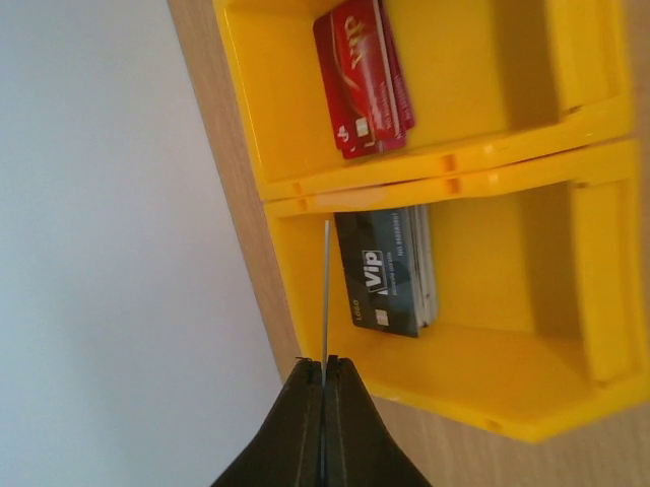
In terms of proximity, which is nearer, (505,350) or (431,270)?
(505,350)

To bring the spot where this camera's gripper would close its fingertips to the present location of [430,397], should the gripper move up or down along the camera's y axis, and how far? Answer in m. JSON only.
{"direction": "down", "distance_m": 0.047}

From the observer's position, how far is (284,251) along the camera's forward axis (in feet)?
0.818

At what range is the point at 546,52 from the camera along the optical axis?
7.45 inches

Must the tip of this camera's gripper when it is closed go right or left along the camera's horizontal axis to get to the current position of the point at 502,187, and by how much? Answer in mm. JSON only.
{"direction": "right", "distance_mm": 69}

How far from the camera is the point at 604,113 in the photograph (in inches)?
6.10

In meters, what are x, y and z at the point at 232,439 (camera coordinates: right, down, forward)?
(-0.088, 0.196, 0.389)

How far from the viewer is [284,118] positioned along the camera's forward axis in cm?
25.4

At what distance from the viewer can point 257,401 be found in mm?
414

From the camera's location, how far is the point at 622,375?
0.180 m

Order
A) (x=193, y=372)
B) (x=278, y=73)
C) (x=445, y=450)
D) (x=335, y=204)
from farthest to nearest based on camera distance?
1. (x=193, y=372)
2. (x=445, y=450)
3. (x=278, y=73)
4. (x=335, y=204)

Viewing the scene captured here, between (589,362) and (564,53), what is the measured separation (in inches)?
5.29

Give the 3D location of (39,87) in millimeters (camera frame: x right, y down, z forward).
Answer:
(-213, -115, 297)

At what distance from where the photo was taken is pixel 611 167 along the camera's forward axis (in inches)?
6.26

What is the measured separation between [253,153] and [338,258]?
3.70 inches

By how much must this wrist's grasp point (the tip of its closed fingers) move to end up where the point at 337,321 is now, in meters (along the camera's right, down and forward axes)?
(0.011, 0.023, 0.188)

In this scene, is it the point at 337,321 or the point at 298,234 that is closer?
the point at 298,234

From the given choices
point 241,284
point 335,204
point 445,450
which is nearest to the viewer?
point 335,204

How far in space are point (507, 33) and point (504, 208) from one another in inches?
3.56

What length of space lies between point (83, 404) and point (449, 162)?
0.315 metres

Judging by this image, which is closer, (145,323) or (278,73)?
(278,73)

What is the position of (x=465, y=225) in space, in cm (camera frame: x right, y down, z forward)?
(8.8, -0.9, 24.4)

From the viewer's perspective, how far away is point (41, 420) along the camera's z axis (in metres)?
0.282

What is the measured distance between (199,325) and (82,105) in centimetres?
21.2

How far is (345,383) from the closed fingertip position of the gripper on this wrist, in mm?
18

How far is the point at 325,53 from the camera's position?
26.1cm

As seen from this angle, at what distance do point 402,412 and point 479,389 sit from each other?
0.479 feet
